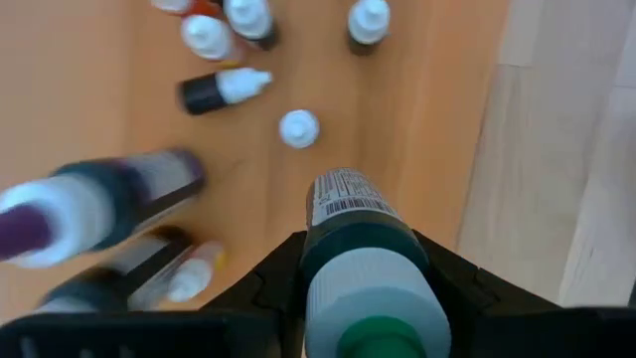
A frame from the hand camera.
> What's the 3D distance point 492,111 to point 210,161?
~0.168 m
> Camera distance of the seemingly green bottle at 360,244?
Estimated at 0.076 m.
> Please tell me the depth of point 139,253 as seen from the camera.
Looks like 0.157 m.
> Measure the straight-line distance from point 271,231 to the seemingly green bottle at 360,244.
It's about 0.134 m.
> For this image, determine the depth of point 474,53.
About 0.176 m.
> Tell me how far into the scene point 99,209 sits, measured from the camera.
Looks like 0.106 m.
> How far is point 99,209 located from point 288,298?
They're about 0.080 m apart.
